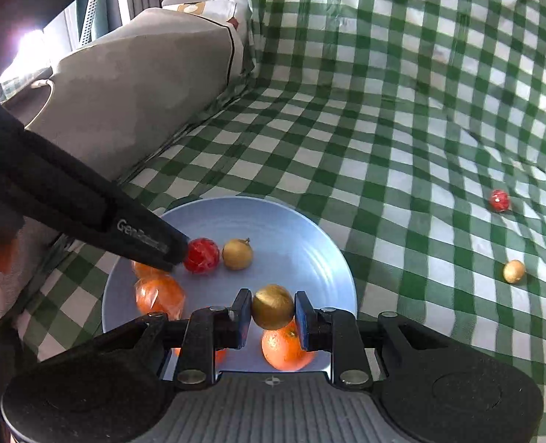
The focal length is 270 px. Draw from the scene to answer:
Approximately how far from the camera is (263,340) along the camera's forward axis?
172mm

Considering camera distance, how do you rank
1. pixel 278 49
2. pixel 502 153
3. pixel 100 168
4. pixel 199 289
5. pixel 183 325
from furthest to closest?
pixel 278 49 > pixel 502 153 > pixel 100 168 > pixel 199 289 > pixel 183 325

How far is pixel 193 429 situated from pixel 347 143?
380 millimetres

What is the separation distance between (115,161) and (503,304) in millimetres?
484

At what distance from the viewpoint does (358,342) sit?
0.07m

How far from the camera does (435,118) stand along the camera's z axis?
15.34 inches

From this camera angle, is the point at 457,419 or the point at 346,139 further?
the point at 346,139

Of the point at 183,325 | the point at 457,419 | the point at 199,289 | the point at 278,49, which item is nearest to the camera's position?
the point at 457,419

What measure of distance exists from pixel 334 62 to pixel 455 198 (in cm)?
32.4

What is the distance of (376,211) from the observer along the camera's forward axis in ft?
0.94

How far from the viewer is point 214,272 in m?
0.23

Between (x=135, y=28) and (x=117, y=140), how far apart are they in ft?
0.58

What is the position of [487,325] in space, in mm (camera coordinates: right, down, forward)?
(208, 97, 193)

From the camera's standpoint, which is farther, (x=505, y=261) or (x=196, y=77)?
(x=196, y=77)

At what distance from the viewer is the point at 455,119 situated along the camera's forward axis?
0.40 metres

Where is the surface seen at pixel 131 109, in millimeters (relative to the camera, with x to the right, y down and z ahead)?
(-183, -147, 304)

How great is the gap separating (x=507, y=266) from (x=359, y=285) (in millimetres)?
186

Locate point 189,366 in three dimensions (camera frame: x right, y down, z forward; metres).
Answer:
(-0.021, 0.036, 0.060)

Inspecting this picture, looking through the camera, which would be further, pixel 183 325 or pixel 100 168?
pixel 100 168

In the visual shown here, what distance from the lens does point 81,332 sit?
7.11 inches

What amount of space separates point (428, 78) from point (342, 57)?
0.533ft

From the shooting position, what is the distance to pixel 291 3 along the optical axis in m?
0.41

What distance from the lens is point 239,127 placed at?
15.41 inches
